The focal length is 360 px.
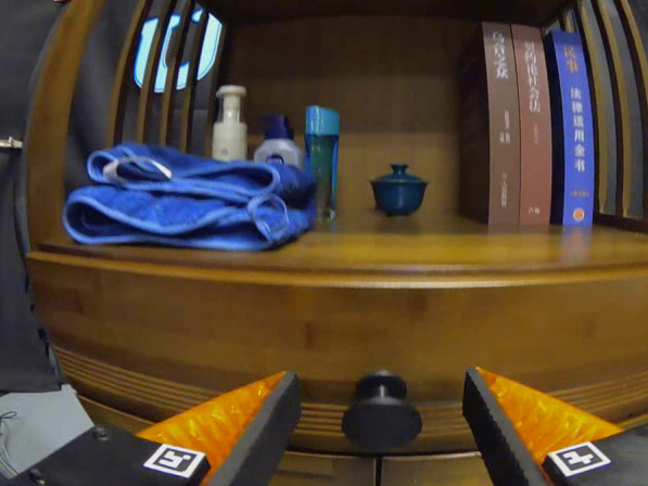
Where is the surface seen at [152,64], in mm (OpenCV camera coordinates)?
(-210, -229, 328)

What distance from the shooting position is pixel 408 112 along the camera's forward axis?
0.48 meters

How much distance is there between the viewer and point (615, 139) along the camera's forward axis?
302mm

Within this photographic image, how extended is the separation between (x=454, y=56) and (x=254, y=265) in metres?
0.49

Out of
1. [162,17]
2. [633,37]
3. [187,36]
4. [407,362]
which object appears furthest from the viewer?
[187,36]

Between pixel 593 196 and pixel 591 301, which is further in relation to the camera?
pixel 593 196

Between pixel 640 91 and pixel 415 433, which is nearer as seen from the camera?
pixel 415 433

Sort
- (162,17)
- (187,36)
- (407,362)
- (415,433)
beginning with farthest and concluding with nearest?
(187,36), (162,17), (407,362), (415,433)

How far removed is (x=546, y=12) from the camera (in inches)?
13.66

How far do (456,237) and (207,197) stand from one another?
0.19 metres

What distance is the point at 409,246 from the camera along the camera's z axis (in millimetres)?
231

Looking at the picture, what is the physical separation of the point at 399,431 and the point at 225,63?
59.5 cm

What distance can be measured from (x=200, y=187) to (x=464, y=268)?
0.17 m

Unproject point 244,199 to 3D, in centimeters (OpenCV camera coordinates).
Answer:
(-5.3, -3.3, 23.1)

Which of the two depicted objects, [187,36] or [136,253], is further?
[187,36]

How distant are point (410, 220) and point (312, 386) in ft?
0.84

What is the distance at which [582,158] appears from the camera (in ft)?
0.99

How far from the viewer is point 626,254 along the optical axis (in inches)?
6.88

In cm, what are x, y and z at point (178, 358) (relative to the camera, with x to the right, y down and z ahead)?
(-9.1, 8.0, 19.4)

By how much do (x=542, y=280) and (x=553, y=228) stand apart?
0.624 ft

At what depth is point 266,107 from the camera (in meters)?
0.51

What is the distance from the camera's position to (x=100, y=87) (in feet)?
2.70

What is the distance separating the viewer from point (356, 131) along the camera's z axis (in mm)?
499
